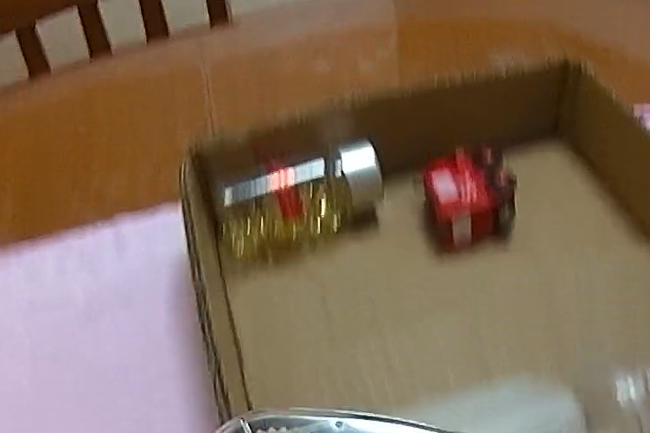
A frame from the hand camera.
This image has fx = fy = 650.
1. Would the right arm have the shorter reach to the pink cloth located at (55,356), if arms stood at the photo's left and right edges?
(A) yes
(B) no
B
2. Right or left: which direction should I push the red toy car to close its gap with the photo's centre line?
(A) left
(B) right
A
3. Where should a highlight box go to cover the red toy car, left or right?
(A) left
(B) right
B
